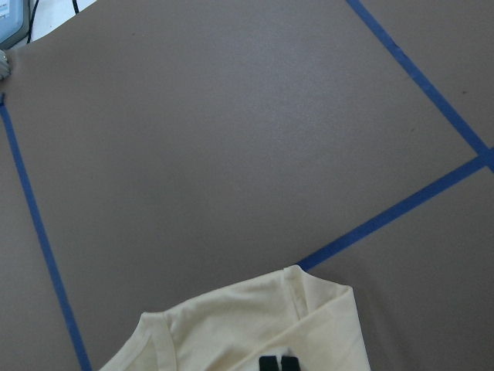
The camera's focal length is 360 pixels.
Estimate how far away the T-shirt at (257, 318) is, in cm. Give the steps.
Actual span ≈ 18.4 cm
Opposite edges: (140, 318), (357, 318)
Apparent span = 357 - 140 = 217 px
Depth = focal length * actual span / apparent span = 360 * 18.4 / 217 = 30.5 cm
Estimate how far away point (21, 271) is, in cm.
36.9
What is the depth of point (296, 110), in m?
0.342
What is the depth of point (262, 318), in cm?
29.7
